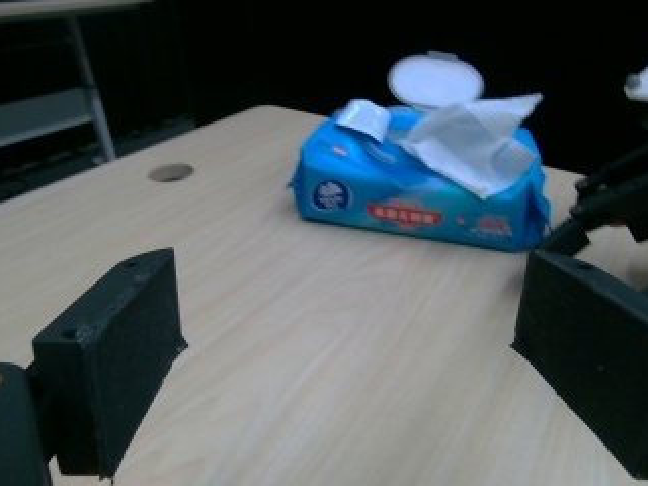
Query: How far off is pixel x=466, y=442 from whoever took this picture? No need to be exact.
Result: ~9 inches
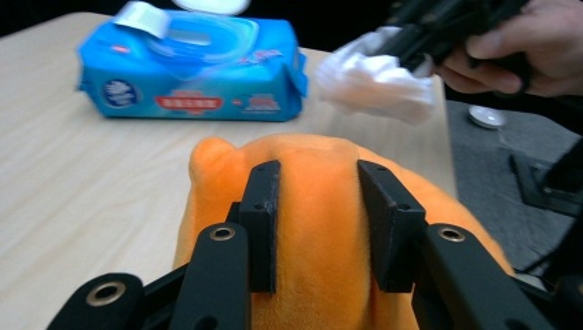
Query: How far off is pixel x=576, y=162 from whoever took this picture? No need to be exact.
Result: ~41 inches
